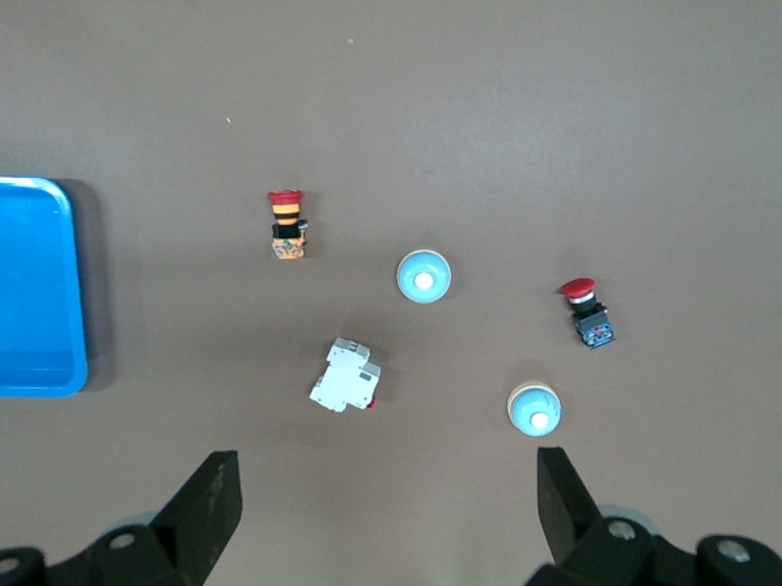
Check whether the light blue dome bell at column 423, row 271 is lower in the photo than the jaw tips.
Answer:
no
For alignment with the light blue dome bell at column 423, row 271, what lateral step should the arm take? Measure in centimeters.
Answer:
right 1.7
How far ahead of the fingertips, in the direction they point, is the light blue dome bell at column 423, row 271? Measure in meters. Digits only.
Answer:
0.420
